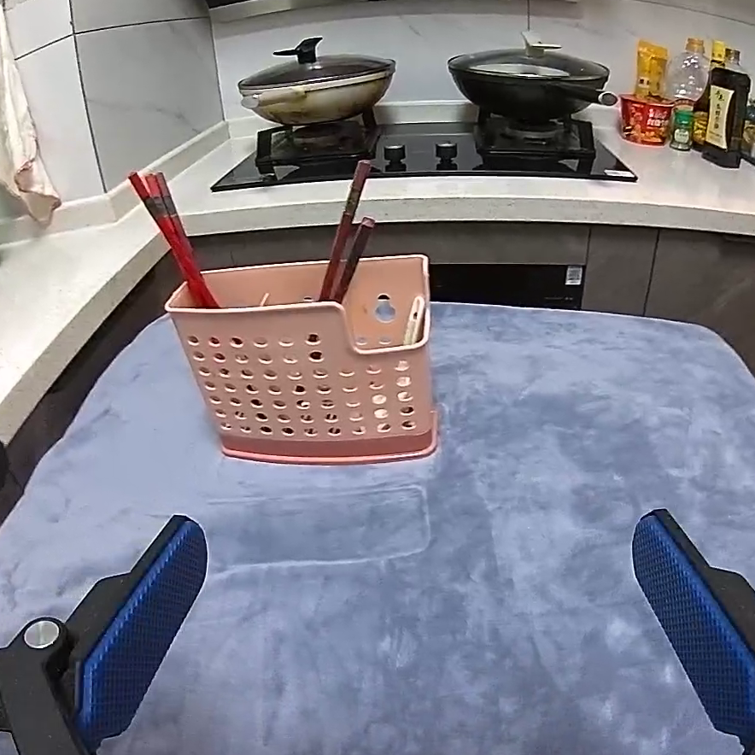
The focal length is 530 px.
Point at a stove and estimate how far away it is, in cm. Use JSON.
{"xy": [486, 148], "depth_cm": 94.2}
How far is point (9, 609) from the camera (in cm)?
28.6
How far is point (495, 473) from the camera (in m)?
0.389
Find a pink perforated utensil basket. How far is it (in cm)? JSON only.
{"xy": [296, 379], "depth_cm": 36.9}
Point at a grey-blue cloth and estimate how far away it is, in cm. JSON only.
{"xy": [419, 687], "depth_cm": 26.5}
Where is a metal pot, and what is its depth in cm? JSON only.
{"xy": [306, 90], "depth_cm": 83.9}
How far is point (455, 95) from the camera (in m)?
1.186
